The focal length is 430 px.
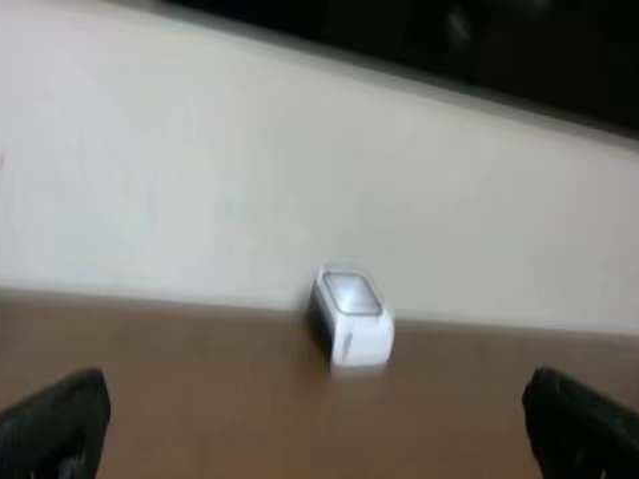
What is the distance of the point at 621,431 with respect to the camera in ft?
0.220

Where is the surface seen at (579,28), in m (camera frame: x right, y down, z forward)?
(0.442, -0.359, 0.734)

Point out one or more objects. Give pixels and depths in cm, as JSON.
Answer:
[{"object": "small white box", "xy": [349, 317], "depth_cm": 54.4}]

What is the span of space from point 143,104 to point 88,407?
20.81 inches

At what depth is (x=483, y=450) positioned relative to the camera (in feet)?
1.490

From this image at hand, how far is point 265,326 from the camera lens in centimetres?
60.8

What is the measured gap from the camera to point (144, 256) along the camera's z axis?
594 millimetres

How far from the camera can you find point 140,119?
0.545 metres

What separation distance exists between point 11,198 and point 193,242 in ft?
0.751

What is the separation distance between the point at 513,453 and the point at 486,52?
585 millimetres

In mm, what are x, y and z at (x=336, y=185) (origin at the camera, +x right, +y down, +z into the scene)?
(24, -79, 637)

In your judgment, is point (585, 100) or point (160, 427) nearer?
point (160, 427)

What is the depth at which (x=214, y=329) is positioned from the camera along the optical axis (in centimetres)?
57.0

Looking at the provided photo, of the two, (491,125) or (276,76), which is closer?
(276,76)

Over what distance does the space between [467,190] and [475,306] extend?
0.214 metres

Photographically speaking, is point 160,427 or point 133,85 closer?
point 160,427

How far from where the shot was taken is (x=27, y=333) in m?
0.473

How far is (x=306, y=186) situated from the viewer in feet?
2.054
